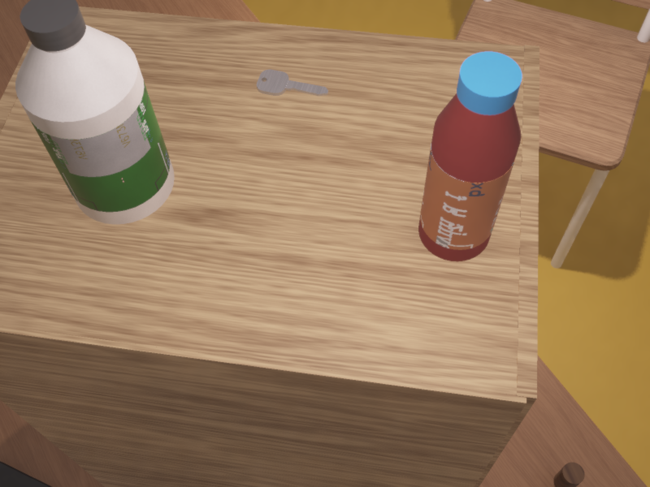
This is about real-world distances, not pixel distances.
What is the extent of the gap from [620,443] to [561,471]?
0.93m

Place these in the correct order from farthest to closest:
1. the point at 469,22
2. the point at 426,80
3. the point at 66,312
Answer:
the point at 469,22
the point at 426,80
the point at 66,312

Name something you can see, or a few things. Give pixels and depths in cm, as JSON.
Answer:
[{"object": "bottle", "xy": [93, 114], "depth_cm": 40.8}]

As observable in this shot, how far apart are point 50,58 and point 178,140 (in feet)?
0.48

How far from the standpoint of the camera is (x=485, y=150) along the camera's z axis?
38.3 centimetres

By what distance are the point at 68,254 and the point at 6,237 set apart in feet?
0.15

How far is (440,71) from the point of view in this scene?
56.0 centimetres

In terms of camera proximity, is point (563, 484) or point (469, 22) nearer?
point (563, 484)

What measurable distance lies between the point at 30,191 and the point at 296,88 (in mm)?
202

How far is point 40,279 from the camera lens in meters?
0.48

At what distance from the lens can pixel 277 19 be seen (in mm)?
2474

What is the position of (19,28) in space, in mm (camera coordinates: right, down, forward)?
(-571, -403, 1394)

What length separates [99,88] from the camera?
406 mm

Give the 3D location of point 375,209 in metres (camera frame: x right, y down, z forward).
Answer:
(0.034, -0.023, 0.498)

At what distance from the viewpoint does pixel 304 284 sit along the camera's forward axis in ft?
1.54

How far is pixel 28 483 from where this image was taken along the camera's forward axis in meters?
0.95

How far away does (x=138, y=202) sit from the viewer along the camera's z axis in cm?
48.4

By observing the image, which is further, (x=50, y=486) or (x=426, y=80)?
(x=50, y=486)
